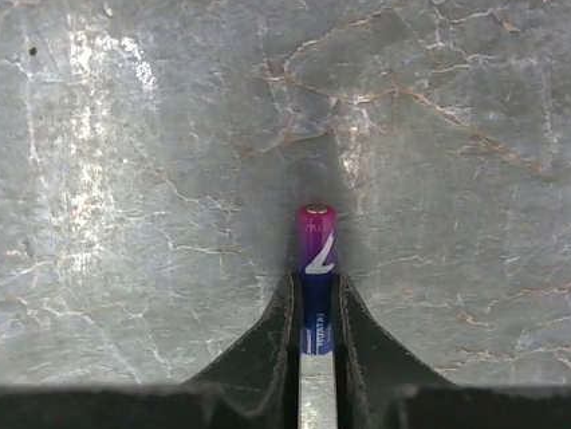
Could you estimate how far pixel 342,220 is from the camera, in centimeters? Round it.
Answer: 15 centimeters.
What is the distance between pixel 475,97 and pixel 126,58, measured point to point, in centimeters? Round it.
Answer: 9 centimeters.
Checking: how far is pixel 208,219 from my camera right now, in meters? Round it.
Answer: 0.15 meters.
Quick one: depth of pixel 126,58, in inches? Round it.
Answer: 5 inches.
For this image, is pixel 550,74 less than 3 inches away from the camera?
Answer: No.
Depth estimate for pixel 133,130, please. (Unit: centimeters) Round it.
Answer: 14 centimeters.
